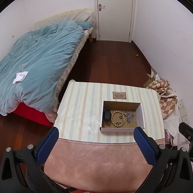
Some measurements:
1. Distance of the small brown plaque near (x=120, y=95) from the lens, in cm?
around 49.5 centimeters
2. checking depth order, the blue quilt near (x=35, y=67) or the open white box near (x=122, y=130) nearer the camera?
the open white box
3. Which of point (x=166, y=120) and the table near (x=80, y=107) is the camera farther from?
point (x=166, y=120)
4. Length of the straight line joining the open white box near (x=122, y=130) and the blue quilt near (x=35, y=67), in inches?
around 22.6 inches
